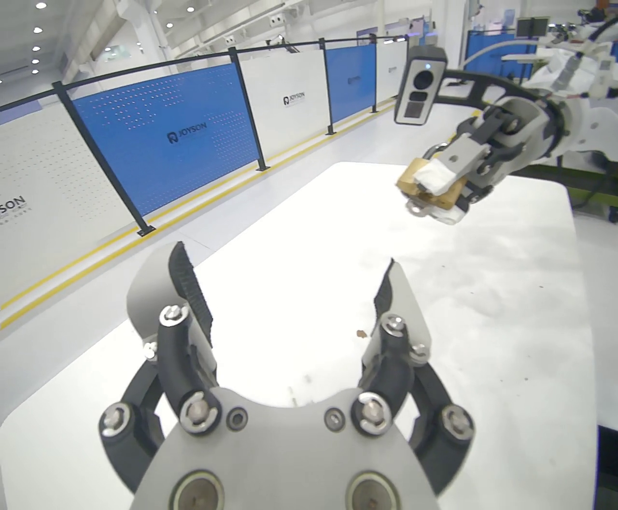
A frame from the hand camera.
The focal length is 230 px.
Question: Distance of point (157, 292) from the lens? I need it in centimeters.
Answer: ~8 centimeters.

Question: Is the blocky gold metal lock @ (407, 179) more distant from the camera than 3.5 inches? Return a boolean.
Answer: True

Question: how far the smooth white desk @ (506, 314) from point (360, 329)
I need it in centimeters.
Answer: ~19 centimeters.

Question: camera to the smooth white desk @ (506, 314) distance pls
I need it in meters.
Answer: ~0.28 meters.

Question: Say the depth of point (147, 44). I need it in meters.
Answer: ~3.52 meters.

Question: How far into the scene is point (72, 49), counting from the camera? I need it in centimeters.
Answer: ~341 centimeters.

